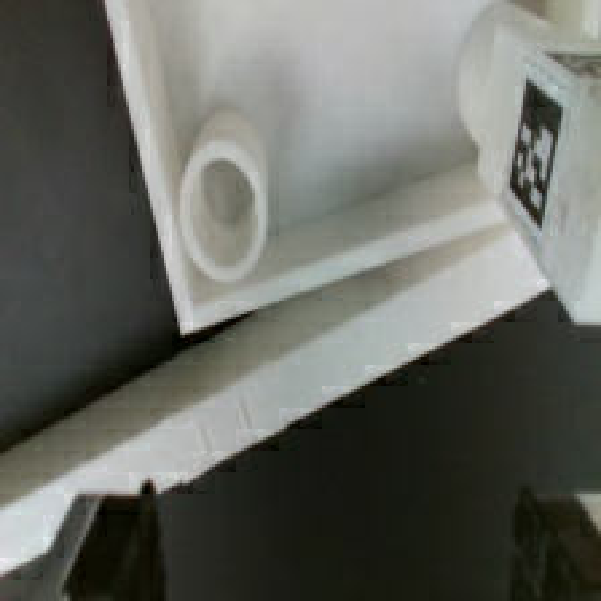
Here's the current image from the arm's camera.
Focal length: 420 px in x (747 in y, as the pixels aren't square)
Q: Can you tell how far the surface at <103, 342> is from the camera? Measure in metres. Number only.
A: 0.208
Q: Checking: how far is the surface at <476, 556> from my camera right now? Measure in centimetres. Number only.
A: 26.3
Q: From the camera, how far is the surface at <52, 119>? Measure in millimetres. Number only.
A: 178
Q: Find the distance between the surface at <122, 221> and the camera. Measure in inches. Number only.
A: 7.6
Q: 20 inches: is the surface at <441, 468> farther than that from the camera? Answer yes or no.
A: no
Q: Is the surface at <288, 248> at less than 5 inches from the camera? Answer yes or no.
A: no
